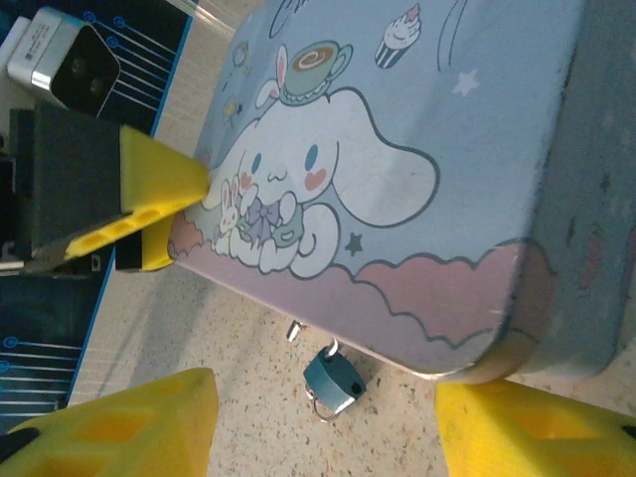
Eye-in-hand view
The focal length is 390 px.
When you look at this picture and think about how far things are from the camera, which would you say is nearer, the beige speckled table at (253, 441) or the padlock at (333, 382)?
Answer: The padlock, it seems.
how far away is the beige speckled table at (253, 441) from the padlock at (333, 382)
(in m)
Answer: I'd say 0.090 meters.
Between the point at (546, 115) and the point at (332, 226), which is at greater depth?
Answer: The point at (332, 226), it's more distant.
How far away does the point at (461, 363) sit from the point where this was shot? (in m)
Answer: Depth: 0.065 meters.
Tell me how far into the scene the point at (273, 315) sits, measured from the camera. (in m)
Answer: 0.238 meters from the camera.
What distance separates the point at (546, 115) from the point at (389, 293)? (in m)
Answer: approx 0.042 meters
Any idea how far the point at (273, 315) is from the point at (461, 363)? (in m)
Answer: 0.183 meters
